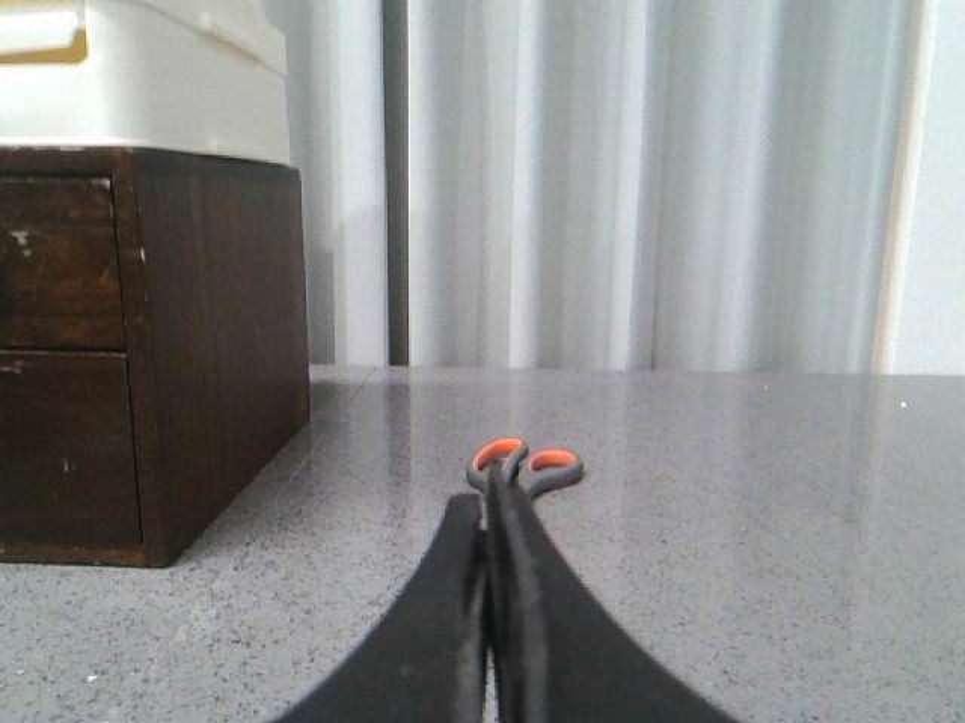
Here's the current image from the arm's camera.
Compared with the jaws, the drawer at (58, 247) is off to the left.
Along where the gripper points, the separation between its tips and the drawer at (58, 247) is 244 mm.
